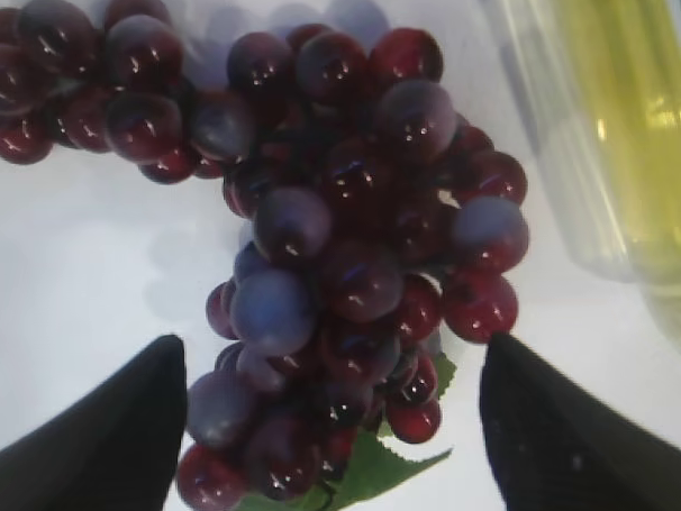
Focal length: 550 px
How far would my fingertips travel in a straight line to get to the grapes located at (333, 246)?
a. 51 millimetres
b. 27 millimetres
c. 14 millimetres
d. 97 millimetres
b
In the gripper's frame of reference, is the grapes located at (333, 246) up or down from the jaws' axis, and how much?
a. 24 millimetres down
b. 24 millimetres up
b
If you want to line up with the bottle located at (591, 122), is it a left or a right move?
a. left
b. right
b
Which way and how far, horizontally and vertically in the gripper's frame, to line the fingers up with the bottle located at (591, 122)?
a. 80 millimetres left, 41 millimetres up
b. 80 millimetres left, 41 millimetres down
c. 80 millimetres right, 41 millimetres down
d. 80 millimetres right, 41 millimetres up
d
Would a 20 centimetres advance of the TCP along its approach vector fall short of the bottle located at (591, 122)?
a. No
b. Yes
a
